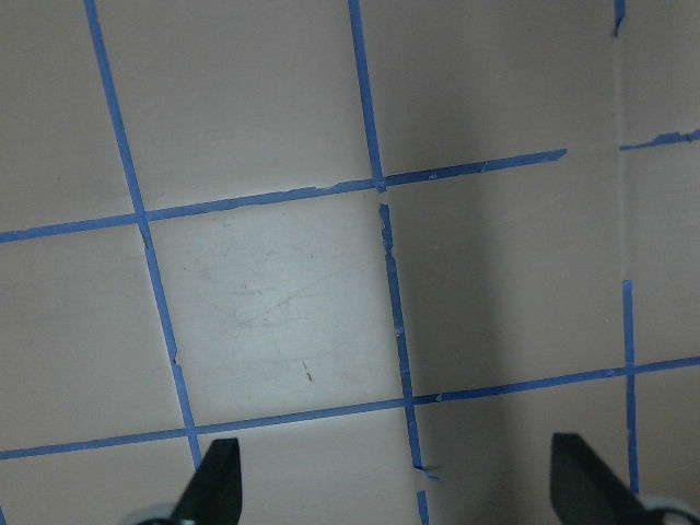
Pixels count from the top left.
I need the actual distance from the spot at pixel column 502, row 140 to the spot at pixel column 318, row 435, not the on-screen one. (in cm) Digits only. 36.6
Distance, the spot at pixel column 502, row 388 to the spot at pixel column 352, row 270? (in cm) Digits only. 21.0
is the spot at pixel column 502, row 388 closer than 32 centimeters to the camera
Return a boolean. false
Guess how far the spot at pixel column 352, row 270 is from the lens. (in cm) Digits only. 52.1
How far apart, point to point, are the spot at pixel column 266, row 209 and the spot at pixel column 102, row 364? (in cm) Digits only. 24.5
